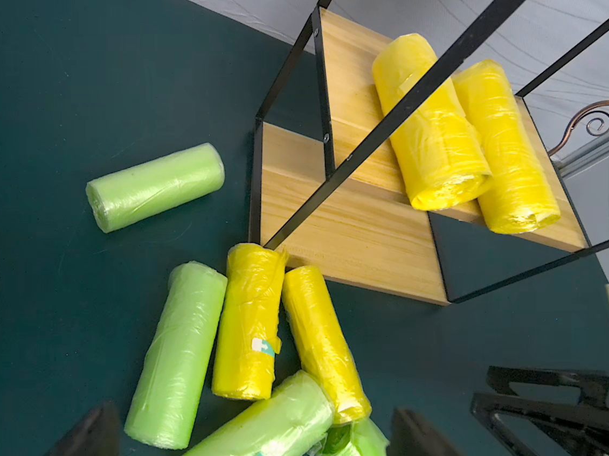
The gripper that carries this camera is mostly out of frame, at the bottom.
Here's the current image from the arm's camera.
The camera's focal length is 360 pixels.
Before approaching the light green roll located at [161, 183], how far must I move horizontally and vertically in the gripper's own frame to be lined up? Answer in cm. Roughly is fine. The sideways and vertical offset from the gripper's axis to the light green roll located at [161, 183] is 9 cm to the left and 4 cm down.
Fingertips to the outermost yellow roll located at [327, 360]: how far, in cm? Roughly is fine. I estimate 26 cm.
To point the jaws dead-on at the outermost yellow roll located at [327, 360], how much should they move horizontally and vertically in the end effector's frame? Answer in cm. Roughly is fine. Go 7 cm to the right and 17 cm down.
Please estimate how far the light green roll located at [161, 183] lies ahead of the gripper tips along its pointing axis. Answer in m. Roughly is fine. 0.28 m in the pointing direction.
